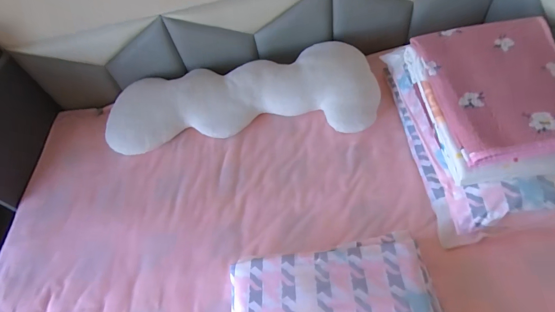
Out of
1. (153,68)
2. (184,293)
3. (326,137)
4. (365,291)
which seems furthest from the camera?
(153,68)

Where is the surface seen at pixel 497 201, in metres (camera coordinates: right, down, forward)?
(0.503, 0.104, 0.686)

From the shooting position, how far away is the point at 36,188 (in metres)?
1.002

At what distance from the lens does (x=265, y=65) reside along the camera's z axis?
1023 mm

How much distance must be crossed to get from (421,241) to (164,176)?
0.790 metres

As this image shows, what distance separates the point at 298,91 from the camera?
97.8 centimetres

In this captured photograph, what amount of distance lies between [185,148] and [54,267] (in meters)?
0.500

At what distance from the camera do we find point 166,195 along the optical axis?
945 mm

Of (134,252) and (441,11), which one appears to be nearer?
(134,252)

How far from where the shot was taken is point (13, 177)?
0.982m

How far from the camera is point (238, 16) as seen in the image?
104.2 centimetres

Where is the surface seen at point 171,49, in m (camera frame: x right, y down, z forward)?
(-0.368, -0.369, 1.042)

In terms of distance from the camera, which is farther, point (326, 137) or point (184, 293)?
point (326, 137)

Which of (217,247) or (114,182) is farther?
(114,182)

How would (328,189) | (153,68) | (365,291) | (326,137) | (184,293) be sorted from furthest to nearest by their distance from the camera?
(153,68), (326,137), (328,189), (184,293), (365,291)

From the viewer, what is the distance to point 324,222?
0.842 metres

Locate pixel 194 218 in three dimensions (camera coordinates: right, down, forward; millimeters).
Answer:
(-248, 187, 893)

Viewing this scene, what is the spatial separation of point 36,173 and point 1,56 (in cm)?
38.2

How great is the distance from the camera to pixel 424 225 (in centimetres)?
80.0

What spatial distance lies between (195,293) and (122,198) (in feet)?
1.290

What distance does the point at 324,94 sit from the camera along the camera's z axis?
957 millimetres

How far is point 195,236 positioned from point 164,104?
0.464 m

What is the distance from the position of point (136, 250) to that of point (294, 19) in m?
0.887
